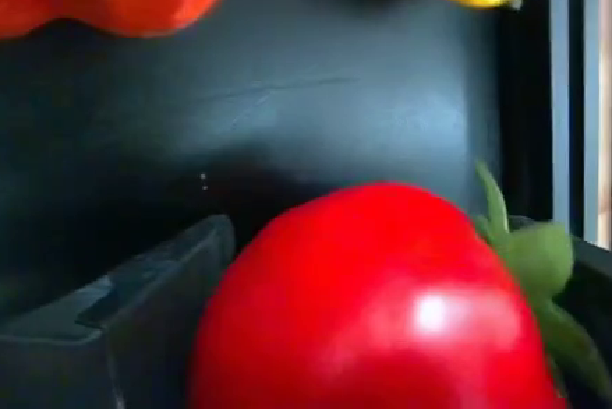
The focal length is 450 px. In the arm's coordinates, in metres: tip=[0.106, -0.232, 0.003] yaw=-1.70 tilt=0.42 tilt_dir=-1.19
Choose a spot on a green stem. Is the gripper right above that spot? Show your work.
Green stem: at (540, 261)
Going straight down, the gripper lands at: (371, 235)
Error right in the picture ≈ 0.016 m
Error up in the picture ≈ 0.005 m, ignoring height (the point only appears below the landing spot because of the viewpoint)
Picture right, in the arm's axes = (cos(yaw), sin(yaw)) = (cos(-1.70), sin(-1.70)) = (-0.129, -0.992)
Picture up, in the arm's axes = (-sin(yaw), cos(yaw)) = (0.992, -0.129)
Move = error right × picture right + error up × picture up = 0.016 × (-0.129, -0.992) + 0.005 × (0.992, -0.129) = (0.003, -0.017) m
Goal = tip + move = (0.106, -0.232) + (0.003, -0.017) = (0.109, -0.249) m
Distance to move = √(0.003² + (-0.017)²) = 0.017 m
Lined up (within 0.02 m)? 0.017 < 0.02, so yes
